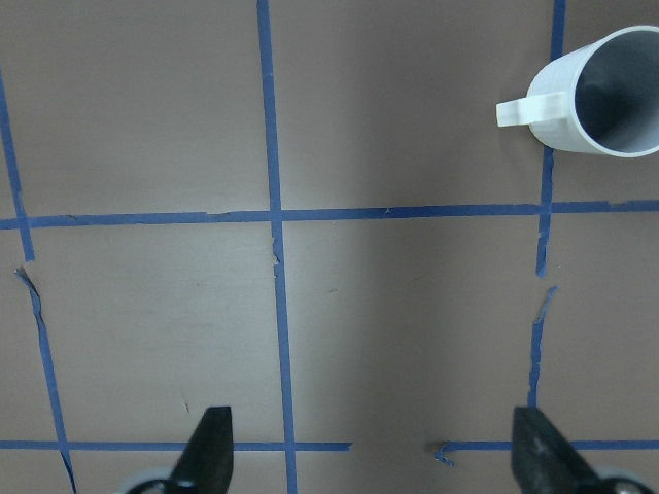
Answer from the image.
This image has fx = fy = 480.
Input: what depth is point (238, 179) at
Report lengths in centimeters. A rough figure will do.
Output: about 43 centimeters
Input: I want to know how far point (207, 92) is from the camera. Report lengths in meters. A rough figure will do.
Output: about 0.41 meters
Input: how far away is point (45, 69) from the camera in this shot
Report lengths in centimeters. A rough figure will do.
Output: about 41 centimeters
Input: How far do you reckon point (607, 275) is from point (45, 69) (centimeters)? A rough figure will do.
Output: about 53 centimeters
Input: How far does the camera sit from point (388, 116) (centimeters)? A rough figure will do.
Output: about 41 centimeters
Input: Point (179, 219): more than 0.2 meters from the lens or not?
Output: yes
